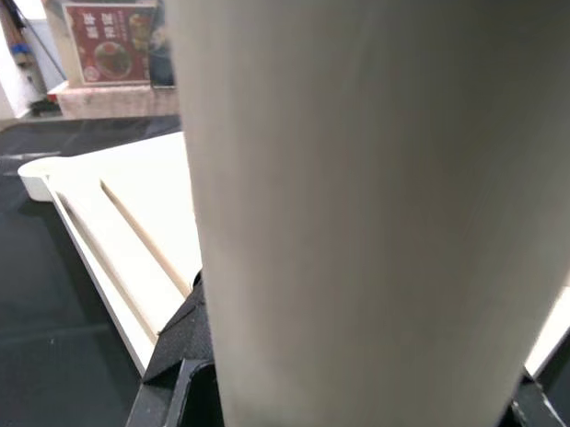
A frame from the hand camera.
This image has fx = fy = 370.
- the leg near 356,195 z distance from camera (cm): 5
- the spot at 404,291/the spot at 31,195 farther from lens: spot at 31,195
- camera-to-spot at 74,142 distance (cm): 61
- camera-nearest of the spot at 36,242 and the spot at 354,64: spot at 354,64
- depth to the spot at 492,346 (cm): 6
- the spot at 88,57 depth from viewpoint (cm): 94
